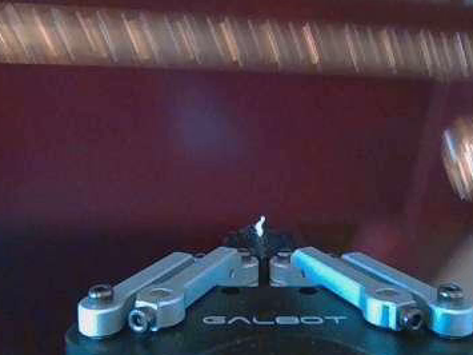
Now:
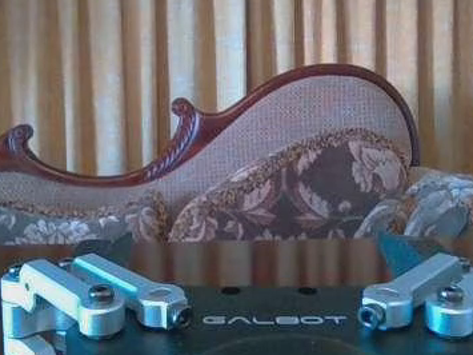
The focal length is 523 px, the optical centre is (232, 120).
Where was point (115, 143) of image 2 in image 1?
out of view
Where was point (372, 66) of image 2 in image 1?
out of view
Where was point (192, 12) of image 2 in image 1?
out of view
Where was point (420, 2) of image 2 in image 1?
out of view
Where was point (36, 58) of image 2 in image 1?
out of view
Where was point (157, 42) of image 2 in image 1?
out of view
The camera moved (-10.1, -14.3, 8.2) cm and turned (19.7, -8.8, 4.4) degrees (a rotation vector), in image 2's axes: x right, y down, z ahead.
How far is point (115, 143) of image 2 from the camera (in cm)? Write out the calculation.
Match in image 1: out of view, so can't triangulate
Depth: about 232.2 cm
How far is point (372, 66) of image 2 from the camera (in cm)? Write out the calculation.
Match in image 1: out of view, so can't triangulate
Depth: about 237.1 cm
